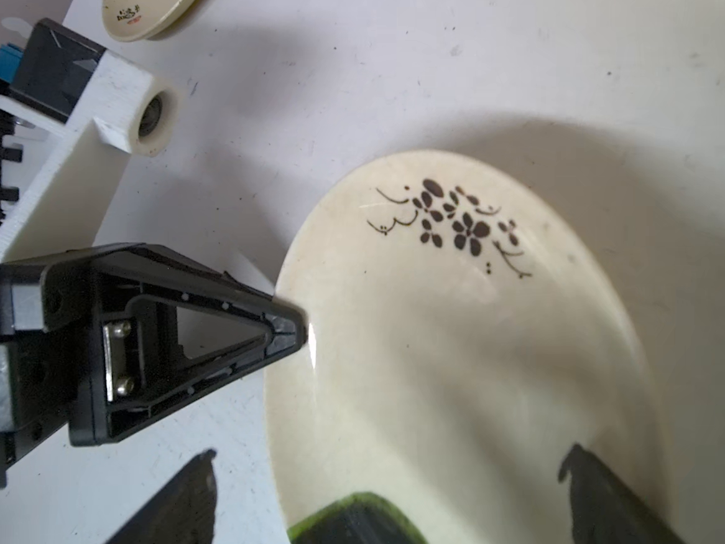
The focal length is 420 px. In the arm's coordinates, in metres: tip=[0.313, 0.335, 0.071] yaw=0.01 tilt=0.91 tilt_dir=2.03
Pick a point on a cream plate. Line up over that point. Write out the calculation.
Cream plate: at (469, 363)
Spot straight below the gripper: (466, 451)
Error right in the picture ≈ 0.004 m
Error up in the picture ≈ 0.025 m
Picture right, in the arm's axes = (cos(yaw), sin(yaw)) = (cos(0.01), sin(0.01)) = (1.000, 0.010)
Picture up, in the arm's axes = (-sin(yaw), cos(yaw)) = (-0.010, 1.000)
Move = error right · picture right + error up · picture up = 0.004 · (1.000, 0.010) + 0.025 · (-0.010, 1.000) = (0.004, 0.025) m
New position = tip + move = (0.313, 0.335) + (0.004, 0.025) = (0.317, 0.360) m
Distance to move = √(0.004² + 0.025²) = 0.025 m
Lined up to begin with (within 0.02 m)? 0.025 ≥ 0.02, so no
